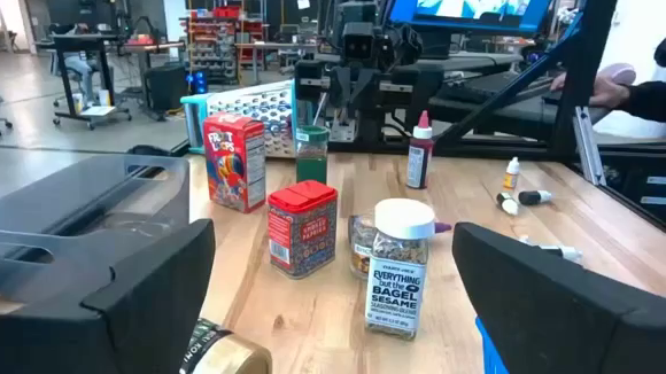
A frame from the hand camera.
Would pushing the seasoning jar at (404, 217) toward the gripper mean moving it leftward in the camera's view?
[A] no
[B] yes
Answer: [B]
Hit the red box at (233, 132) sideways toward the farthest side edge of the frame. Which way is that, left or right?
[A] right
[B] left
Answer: [A]
